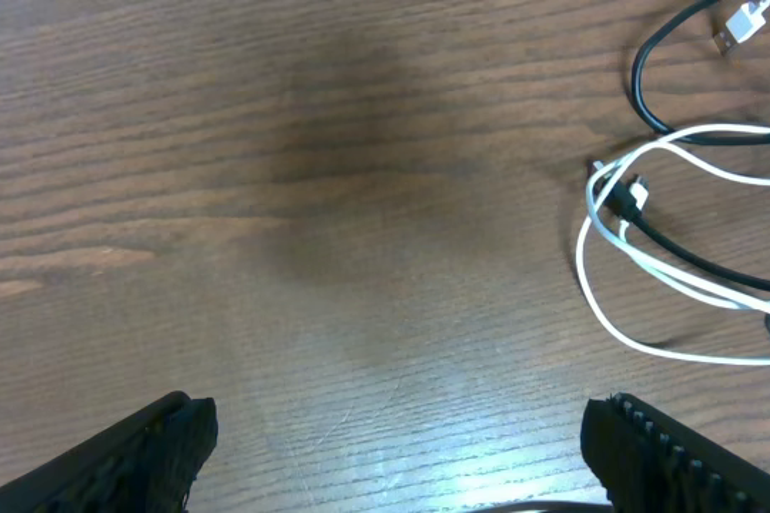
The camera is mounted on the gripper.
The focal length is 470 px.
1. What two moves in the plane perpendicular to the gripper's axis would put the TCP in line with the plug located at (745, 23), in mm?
Move the gripper 181 millimeters to the right and 76 millimeters up.
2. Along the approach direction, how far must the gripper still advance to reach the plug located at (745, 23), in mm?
201 millimeters in the pointing direction.
